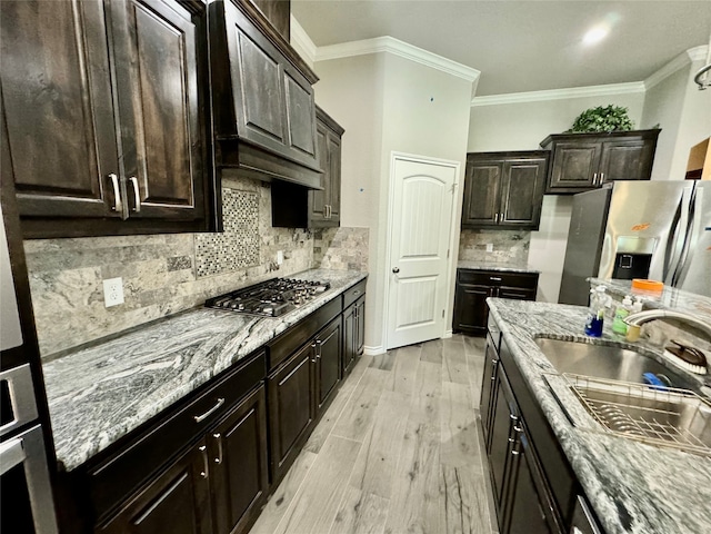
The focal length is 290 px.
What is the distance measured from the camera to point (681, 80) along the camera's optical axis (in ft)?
9.68

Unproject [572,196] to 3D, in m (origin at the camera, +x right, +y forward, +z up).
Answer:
(2.81, 3.79, 0.91)

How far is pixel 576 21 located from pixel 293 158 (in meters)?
2.69

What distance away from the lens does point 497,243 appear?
167 inches

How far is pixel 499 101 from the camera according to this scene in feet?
13.1

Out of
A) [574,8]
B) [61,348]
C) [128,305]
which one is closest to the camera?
[61,348]

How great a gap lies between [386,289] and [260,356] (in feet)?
6.62

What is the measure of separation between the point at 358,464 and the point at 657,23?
4201 mm

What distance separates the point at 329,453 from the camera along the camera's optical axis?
1.95 metres

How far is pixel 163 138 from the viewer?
45.1 inches

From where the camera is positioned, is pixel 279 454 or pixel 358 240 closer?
pixel 279 454

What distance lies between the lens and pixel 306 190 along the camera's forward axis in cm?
239

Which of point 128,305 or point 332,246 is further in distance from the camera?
point 332,246

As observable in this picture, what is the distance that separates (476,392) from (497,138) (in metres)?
3.37

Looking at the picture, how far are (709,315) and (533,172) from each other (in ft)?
9.78

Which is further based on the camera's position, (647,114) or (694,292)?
(647,114)

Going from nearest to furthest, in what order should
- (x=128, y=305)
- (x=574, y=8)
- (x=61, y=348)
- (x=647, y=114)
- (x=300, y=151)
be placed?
(x=61, y=348)
(x=128, y=305)
(x=300, y=151)
(x=574, y=8)
(x=647, y=114)

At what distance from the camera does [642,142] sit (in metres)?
3.29

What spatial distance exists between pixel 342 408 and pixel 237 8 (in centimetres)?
262

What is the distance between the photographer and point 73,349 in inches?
45.9

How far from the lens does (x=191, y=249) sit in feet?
5.56

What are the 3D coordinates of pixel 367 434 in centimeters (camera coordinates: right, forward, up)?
(8, 213, -121)

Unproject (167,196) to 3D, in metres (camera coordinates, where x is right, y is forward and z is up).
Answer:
(-0.75, 1.17, 0.28)
